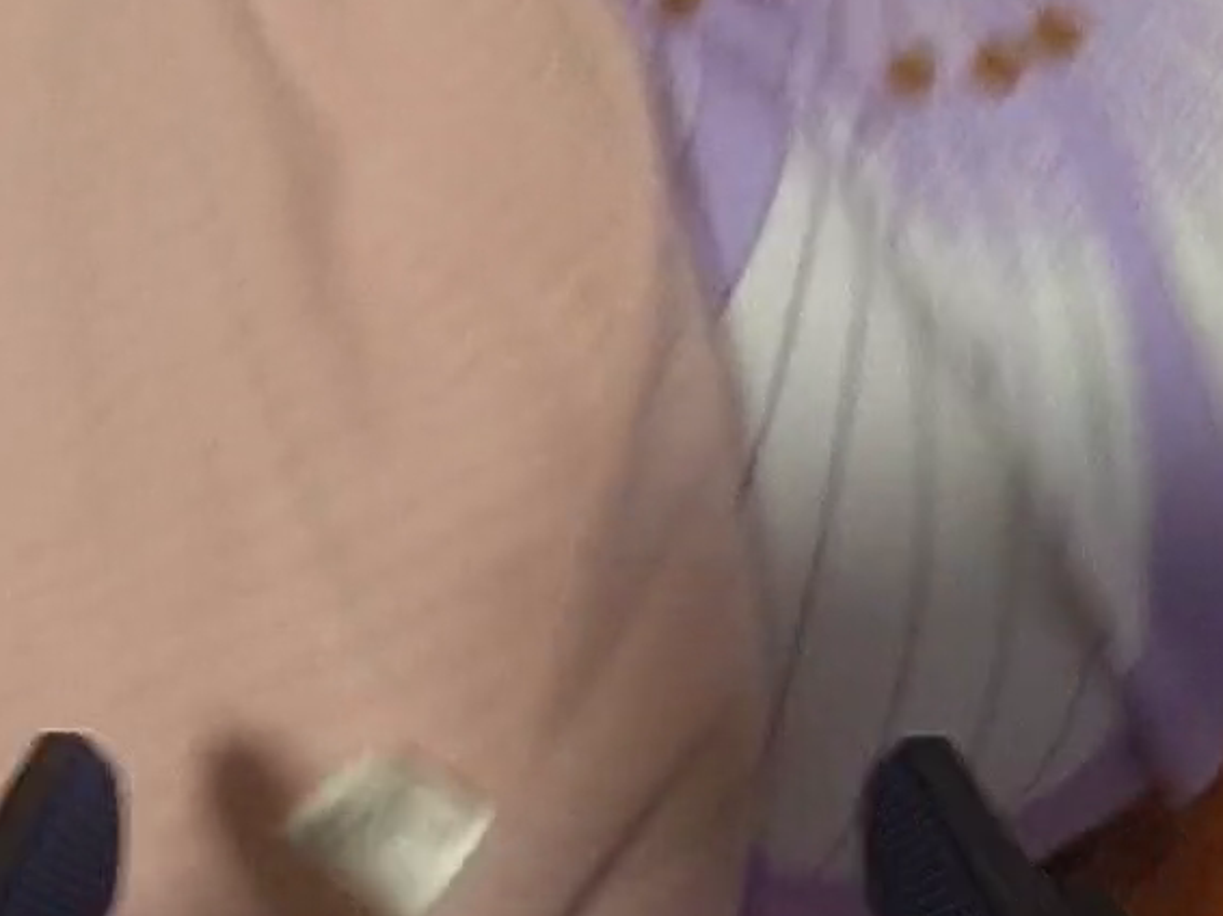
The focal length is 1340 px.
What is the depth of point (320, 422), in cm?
14.4
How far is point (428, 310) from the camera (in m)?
0.143
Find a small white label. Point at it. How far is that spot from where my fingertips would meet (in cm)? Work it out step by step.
Where the fingertips would meet: at (503, 781), depth ≈ 12.9 cm
Small white label: at (387, 832), depth ≈ 13.3 cm
Ahead = object depth - fingertip depth = 13.3 - 12.9 = 0.4 cm
Right of the fingertips ≈ -1.2 cm
Down from the fingertips ≈ 0.7 cm
Straight-line distance = sqrt(ahead^2 + right^2 + down^2) = sqrt(0.4^2 + (-1.2)^2 + 0.7^2) = 1.4 cm
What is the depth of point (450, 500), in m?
0.137
